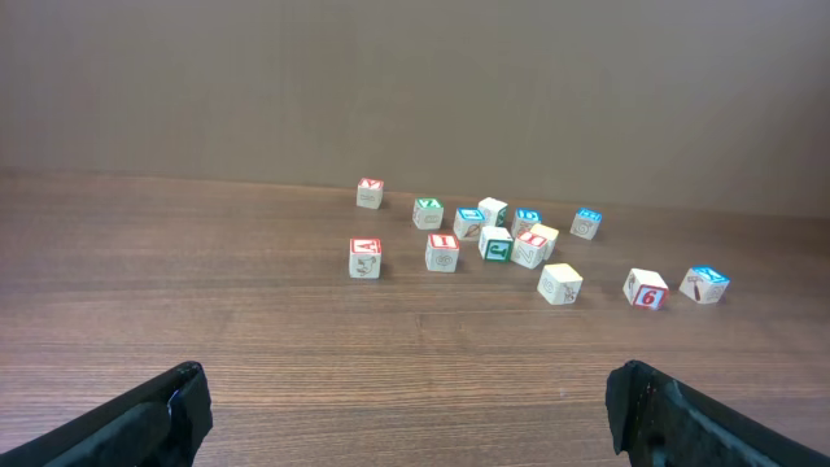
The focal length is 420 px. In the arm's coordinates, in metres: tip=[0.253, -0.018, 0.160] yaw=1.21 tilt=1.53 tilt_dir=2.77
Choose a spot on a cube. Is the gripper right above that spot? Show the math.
Cube: at (560, 280)
Going straight down, the gripper lands: below the image
Offset right in the image ≈ 0.165 m
Offset up in the image ≈ 0.279 m
Image right, in the arm's axes = (cos(yaw), sin(yaw)) = (cos(1.21), sin(1.21)) = (0.353, 0.936)
Image up, in the arm's axes = (-sin(yaw), cos(yaw)) = (-0.936, 0.353)
Move = offset right × image right + offset up × image up = 0.165 × (0.353, 0.936) + 0.279 × (-0.936, 0.353) = (-0.203, 0.253) m
Goal = tip + move = (0.253, -0.018) + (-0.203, 0.253) = (0.050, 0.235) m
Distance to move = √((-0.203)² + 0.253²) = 0.324 m
Lined up (within 0.02 m)? 0.324 ≥ 0.02, so no
